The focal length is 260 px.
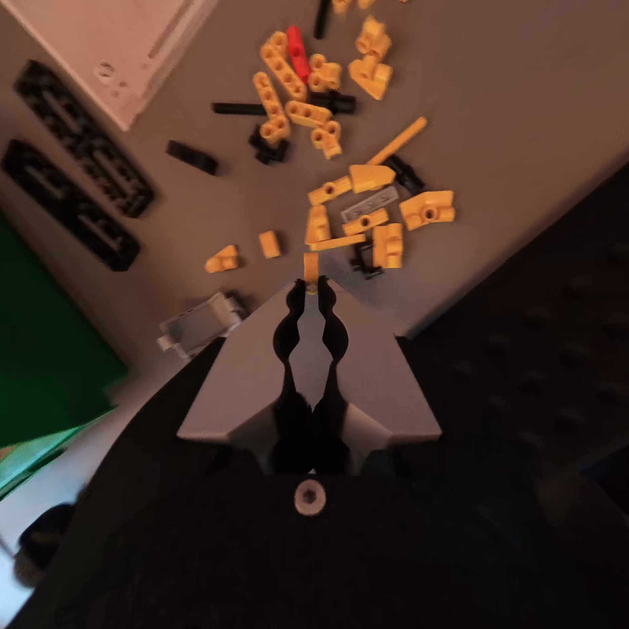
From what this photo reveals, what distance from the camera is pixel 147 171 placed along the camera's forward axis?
0.167 meters

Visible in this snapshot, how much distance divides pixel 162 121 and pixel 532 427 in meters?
0.268

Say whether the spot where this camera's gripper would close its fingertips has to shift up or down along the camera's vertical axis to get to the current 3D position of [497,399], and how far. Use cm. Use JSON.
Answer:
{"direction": "down", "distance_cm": 5.8}

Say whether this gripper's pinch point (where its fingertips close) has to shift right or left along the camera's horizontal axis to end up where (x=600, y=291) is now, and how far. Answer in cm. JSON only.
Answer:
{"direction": "right", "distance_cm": 13.2}

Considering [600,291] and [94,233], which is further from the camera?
[94,233]

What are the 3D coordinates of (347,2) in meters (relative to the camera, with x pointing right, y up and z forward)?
(0.017, 0.159, 0.134)

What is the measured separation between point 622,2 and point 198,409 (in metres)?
0.247

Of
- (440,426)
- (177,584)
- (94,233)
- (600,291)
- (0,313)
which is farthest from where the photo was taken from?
(94,233)

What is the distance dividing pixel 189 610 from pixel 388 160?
0.173m

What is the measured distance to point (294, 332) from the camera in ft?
0.343

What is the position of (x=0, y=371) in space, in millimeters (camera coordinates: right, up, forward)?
(-152, -28, 128)

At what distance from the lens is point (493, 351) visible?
13.4 cm

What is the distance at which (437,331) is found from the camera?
5.76 inches

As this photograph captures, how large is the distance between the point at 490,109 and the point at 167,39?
184mm

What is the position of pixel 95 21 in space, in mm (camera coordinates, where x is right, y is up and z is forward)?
(-129, 173, 155)

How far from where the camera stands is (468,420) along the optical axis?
0.068m

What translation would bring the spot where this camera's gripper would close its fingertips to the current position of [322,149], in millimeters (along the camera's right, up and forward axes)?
(4, 79, -2)

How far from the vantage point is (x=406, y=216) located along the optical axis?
147 millimetres

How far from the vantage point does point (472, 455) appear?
0.199ft

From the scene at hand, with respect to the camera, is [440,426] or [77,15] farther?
[77,15]

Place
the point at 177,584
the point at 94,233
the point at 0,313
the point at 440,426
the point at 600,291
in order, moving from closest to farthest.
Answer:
the point at 177,584 → the point at 440,426 → the point at 600,291 → the point at 0,313 → the point at 94,233

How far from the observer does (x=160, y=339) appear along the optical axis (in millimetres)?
142

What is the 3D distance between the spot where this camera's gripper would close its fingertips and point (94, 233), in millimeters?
153

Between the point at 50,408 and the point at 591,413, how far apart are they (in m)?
0.269

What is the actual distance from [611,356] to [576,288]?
35mm

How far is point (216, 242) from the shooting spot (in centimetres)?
16.9
